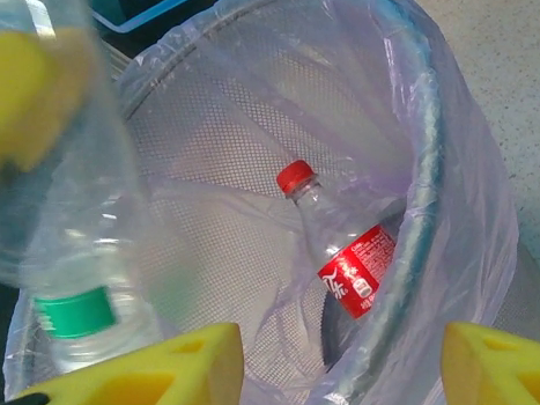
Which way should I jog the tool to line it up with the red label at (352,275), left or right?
right
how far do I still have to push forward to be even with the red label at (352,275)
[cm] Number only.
19.4
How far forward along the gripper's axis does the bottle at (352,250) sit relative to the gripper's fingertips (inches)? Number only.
8.1
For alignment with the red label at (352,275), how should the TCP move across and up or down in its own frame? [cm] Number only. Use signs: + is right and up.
1.0, -13.6
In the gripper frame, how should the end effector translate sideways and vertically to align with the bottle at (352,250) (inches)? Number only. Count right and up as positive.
0.4, -4.8
